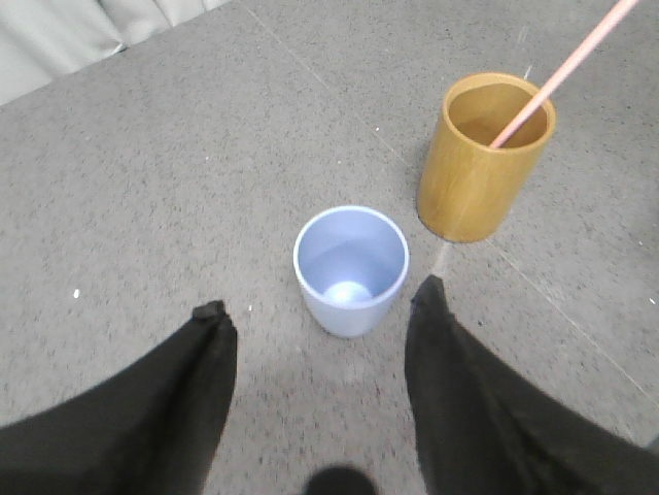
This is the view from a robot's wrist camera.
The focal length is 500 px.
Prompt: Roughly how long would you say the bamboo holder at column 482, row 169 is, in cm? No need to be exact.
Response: Along its longest axis, the bamboo holder at column 482, row 169 measures 15 centimeters.

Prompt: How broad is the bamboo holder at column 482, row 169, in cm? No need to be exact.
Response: The real-world width of the bamboo holder at column 482, row 169 is close to 8 centimeters.

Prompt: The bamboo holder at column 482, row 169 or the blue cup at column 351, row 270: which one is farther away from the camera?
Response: Between the bamboo holder at column 482, row 169 and the blue cup at column 351, row 270, the greater distance from the camera belongs to the blue cup.

